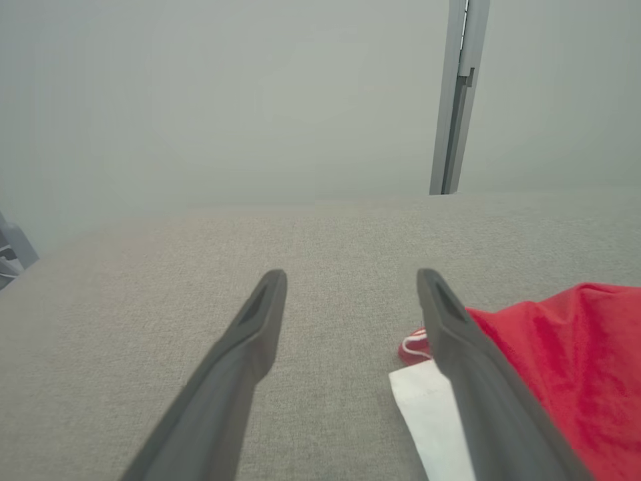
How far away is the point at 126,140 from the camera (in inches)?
27.21

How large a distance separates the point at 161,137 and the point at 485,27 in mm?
654

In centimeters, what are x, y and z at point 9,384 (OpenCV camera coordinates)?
(-20.9, 9.7, 22.9)

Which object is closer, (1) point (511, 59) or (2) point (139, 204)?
(1) point (511, 59)

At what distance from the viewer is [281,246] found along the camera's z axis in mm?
336

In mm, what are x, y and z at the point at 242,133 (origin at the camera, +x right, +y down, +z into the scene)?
(-152, -213, 683)

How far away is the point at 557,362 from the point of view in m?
0.156

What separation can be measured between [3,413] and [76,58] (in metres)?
0.634

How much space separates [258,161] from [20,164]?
0.478 metres

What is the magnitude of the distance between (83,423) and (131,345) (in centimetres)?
5.7

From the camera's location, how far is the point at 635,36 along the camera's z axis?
1.857 ft

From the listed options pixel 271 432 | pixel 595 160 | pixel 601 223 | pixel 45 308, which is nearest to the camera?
pixel 271 432

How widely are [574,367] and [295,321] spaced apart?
17.5cm

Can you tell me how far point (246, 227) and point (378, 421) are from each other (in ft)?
0.878

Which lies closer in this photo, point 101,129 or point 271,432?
point 271,432

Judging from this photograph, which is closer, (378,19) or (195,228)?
(195,228)

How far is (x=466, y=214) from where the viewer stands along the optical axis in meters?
0.369

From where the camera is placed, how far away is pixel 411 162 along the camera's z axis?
2.330 feet

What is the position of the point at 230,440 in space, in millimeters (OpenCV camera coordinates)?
(-17, 39, 63)

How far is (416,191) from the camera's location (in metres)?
0.742

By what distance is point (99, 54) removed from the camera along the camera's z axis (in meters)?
0.615

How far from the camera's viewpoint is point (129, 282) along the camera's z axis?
312mm

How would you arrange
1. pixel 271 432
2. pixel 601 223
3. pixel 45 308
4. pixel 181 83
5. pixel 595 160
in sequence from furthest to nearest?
pixel 595 160 → pixel 181 83 → pixel 601 223 → pixel 45 308 → pixel 271 432
